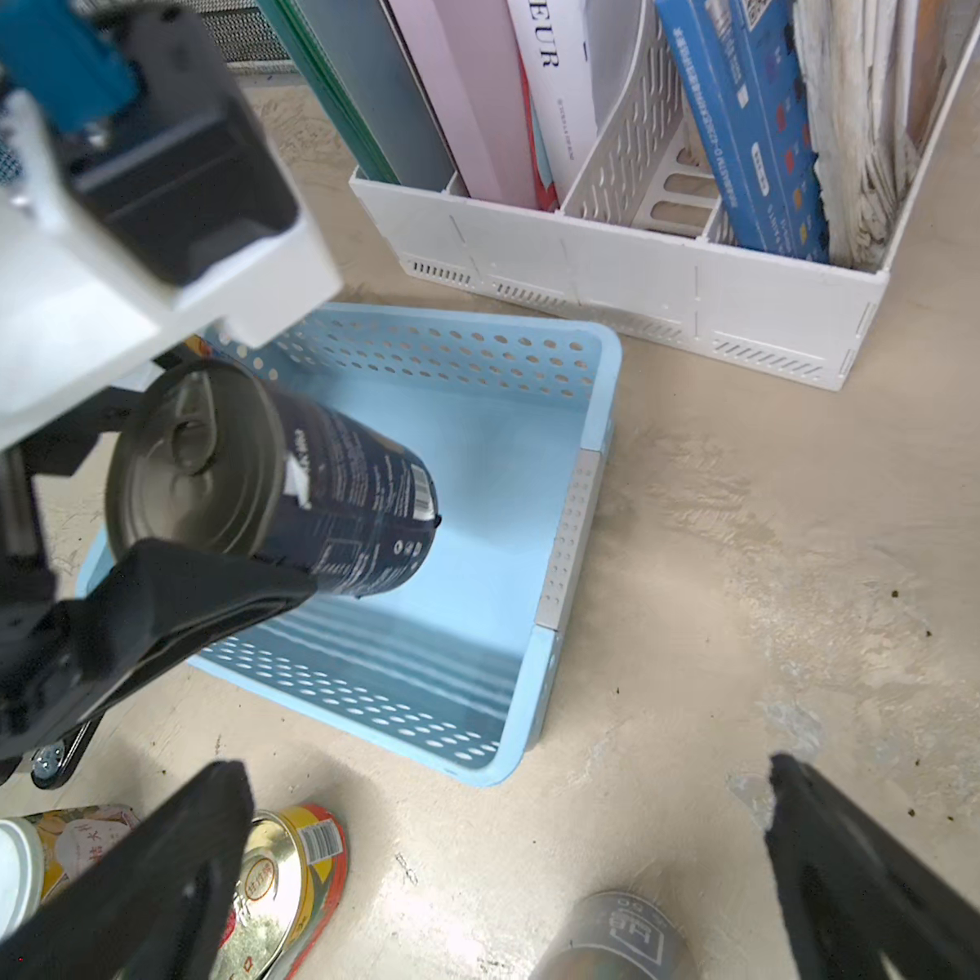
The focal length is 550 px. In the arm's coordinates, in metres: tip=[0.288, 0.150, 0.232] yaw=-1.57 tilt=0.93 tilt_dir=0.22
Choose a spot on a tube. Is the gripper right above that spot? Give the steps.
Tube: at (613, 934)
Where the gripper would land: (629, 775)
Offset right in the picture: about -0.006 m
Offset up in the picture: about -0.052 m
Picture right, in the arm's axes = (cos(yaw), sin(yaw)) = (cos(-1.57), sin(-1.57)) = (0.001, -1.000)
Picture up, in the arm's axes = (-sin(yaw), cos(yaw)) = (1.000, 0.001)
Move = offset right * picture right + offset up * picture up = -0.006 * (0.001, -1.000) + (-0.052) * (1.000, 0.001) = (-0.052, 0.006) m
New position = tip + move = (0.288, 0.150) + (-0.052, 0.006) = (0.236, 0.156) m
Length of the move = sqrt((-0.052)^2 + 0.006^2) = 0.052 m
Lined up (within 0.02 m)? 0.052 >= 0.02, so no
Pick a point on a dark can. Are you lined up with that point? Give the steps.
Dark can: at (324, 509)
Where the gripper would land: (629, 775)
Offset right in the picture: about -0.077 m
Offset up in the picture: about 0.077 m
Picture right, in the arm's axes = (cos(yaw), sin(yaw)) = (cos(-1.57), sin(-1.57)) = (0.001, -1.000)
Picture up, in the arm's axes = (-sin(yaw), cos(yaw)) = (1.000, 0.001)
Move = offset right * picture right + offset up * picture up = -0.077 * (0.001, -1.000) + 0.077 * (1.000, 0.001) = (0.077, 0.077) m
New position = tip + move = (0.288, 0.150) + (0.077, 0.077) = (0.365, 0.227) m
Length of the move = sqrt(0.077^2 + 0.077^2) = 0.109 m
Lined up (within 0.02 m)? 0.109 >= 0.02, so no
